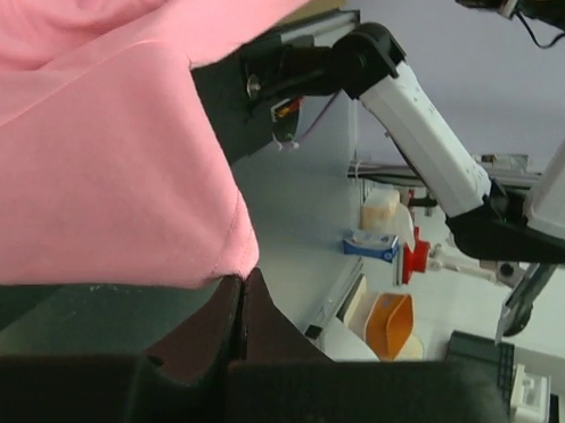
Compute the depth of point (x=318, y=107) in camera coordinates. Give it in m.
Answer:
I'd estimate 0.720m.
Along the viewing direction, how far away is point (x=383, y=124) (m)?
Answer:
Maybe 0.544m.
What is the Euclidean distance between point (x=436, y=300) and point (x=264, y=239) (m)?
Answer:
About 2.478m, straight-line.
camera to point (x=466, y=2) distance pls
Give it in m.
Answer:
It's roughly 0.438m from the lens.
